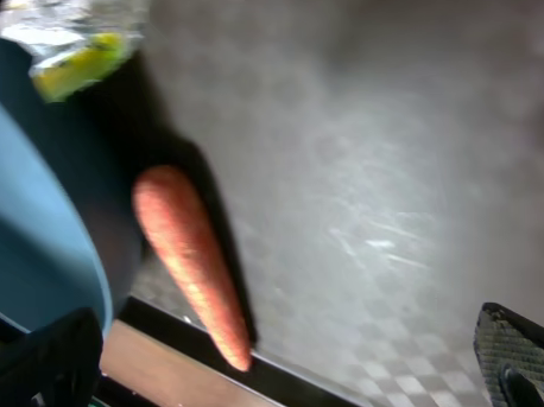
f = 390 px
### I'd like to know the width of the carrot at x=170, y=210. (in mm)
The estimated width of the carrot at x=170, y=210 is 24 mm.

### What is the distance between the camera and the carrot at x=170, y=210 in mm?
Along the camera's viewing axis, the carrot at x=170, y=210 is 166 mm out.

